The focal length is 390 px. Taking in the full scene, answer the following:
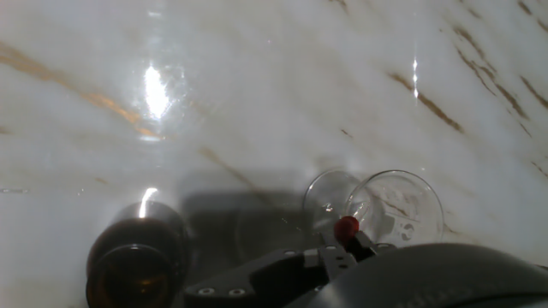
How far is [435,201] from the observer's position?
1.166 ft

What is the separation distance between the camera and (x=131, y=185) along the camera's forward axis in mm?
286

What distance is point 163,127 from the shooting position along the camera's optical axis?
290mm

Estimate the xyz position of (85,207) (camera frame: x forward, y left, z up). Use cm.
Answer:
(27.8, 13.9, -3.7)

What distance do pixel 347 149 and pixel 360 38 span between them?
0.095m

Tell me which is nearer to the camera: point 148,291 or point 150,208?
point 148,291

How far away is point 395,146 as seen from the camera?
342 mm

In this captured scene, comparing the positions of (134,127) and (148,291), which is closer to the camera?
(148,291)

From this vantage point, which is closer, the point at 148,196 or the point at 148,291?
the point at 148,291

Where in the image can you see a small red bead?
(347,227)

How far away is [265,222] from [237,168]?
49 mm

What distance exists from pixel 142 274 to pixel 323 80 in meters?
0.206

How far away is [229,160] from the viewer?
0.304 m

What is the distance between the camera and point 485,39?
362 millimetres

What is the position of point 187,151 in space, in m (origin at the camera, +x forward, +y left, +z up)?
(0.295, 0.071, 0.004)

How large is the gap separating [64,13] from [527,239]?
449 millimetres

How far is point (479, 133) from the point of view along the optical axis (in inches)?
14.35

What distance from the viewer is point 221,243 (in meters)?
0.305
